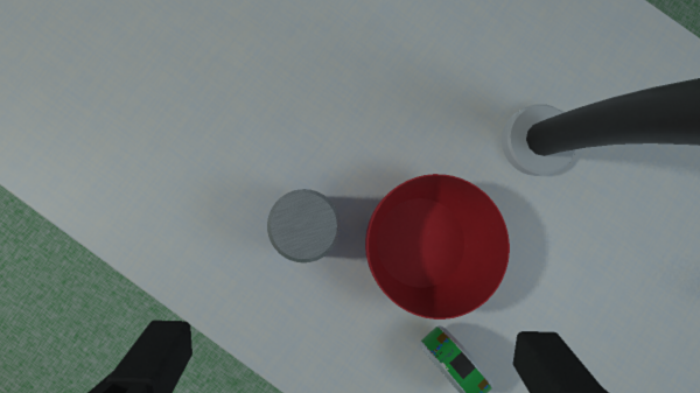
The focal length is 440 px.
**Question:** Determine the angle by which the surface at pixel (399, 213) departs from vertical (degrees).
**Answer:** 89°.

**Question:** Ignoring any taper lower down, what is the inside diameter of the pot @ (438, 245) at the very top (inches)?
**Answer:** 6.0 inches.

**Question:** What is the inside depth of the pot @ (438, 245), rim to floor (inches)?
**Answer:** 3.0 inches.

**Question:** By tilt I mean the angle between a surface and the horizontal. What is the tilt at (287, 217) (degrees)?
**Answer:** 0°.

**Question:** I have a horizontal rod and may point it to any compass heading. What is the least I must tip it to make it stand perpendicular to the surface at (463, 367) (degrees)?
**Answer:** 77°.

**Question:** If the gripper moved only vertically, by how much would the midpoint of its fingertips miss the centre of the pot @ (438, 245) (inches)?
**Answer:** 5.0 inches.

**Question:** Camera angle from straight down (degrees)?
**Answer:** 6°.

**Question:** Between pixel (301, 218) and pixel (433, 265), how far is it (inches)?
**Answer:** 8.0 inches.

